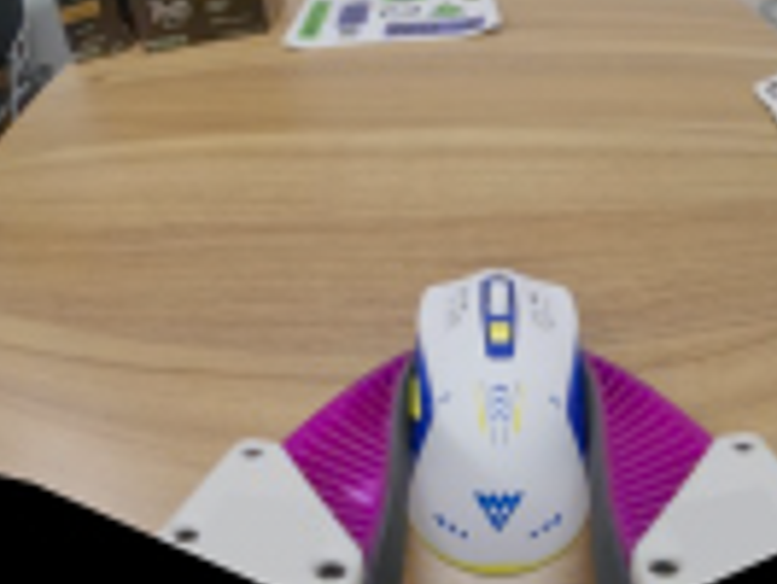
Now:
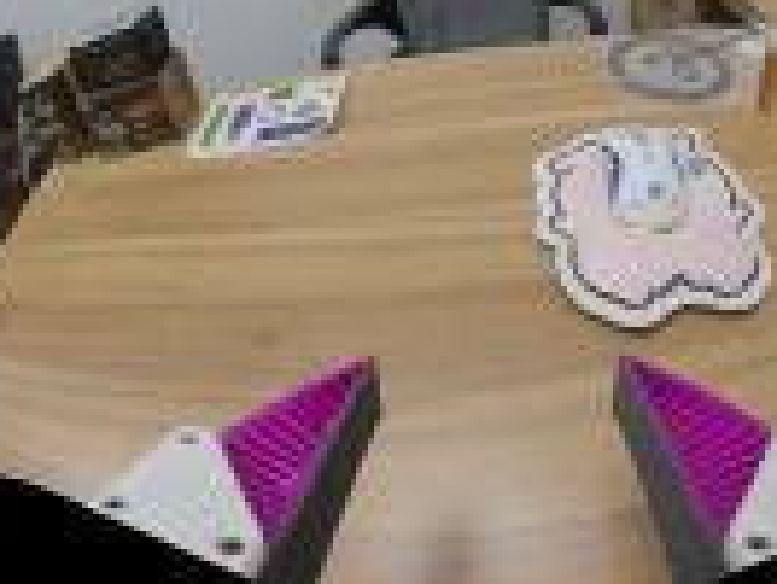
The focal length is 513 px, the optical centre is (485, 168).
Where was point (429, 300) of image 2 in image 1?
[722, 218]
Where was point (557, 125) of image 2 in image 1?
[752, 59]
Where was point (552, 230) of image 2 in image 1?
out of view
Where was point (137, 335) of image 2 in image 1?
[237, 274]
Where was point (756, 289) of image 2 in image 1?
out of view
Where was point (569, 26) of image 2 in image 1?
hidden
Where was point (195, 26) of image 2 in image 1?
out of view
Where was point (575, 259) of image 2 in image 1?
out of view
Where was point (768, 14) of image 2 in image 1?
out of view
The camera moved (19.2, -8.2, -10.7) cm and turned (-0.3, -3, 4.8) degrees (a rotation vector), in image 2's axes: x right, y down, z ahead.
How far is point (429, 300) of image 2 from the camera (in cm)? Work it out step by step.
Same point in image 1: (722, 218)
Lens distortion: too large to triangulate
Depth by eye: about 36.8 cm
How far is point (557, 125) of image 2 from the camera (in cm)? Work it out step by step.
Same point in image 1: (752, 59)
Lens distortion: too large to triangulate
Depth by eye: about 52.3 cm
